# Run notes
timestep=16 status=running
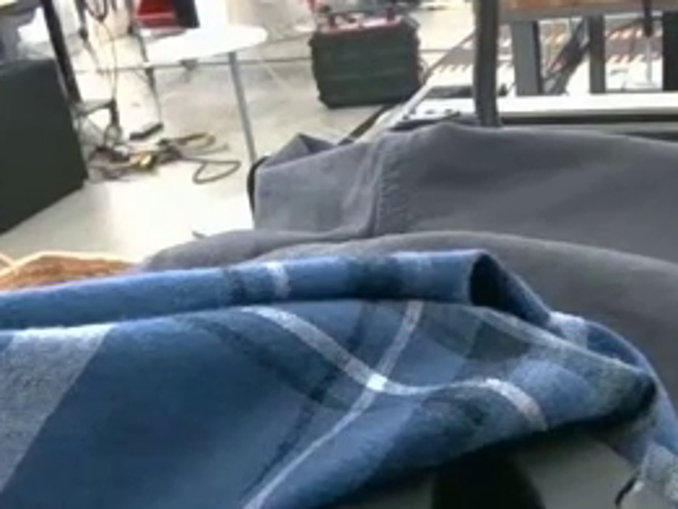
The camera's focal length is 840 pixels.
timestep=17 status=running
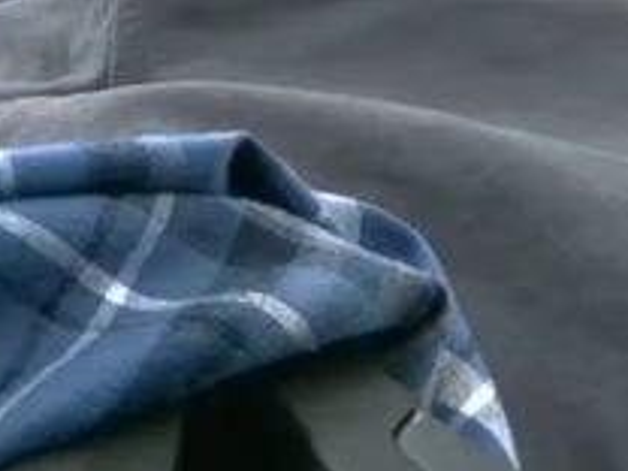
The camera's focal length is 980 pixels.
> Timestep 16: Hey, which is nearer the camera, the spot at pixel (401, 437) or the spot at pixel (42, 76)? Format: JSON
{"estimate": "spot at pixel (401, 437)"}
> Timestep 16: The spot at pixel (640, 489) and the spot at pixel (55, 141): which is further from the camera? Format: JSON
{"estimate": "spot at pixel (55, 141)"}
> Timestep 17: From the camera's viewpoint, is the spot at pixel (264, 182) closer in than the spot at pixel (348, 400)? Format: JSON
{"estimate": false}
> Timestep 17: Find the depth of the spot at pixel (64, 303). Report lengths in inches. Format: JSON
{"estimate_in": 3.4}
